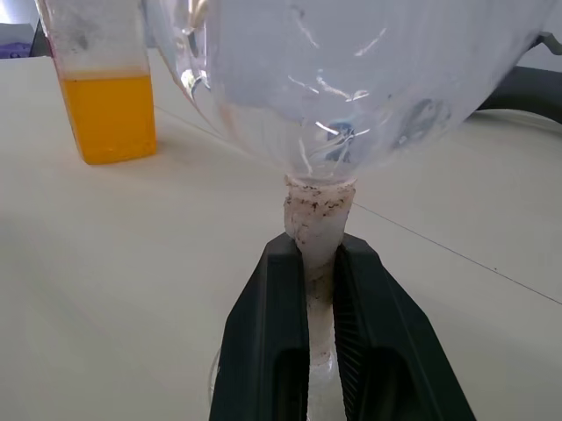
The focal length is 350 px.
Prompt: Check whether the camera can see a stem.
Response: yes

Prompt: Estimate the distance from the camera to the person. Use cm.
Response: not found

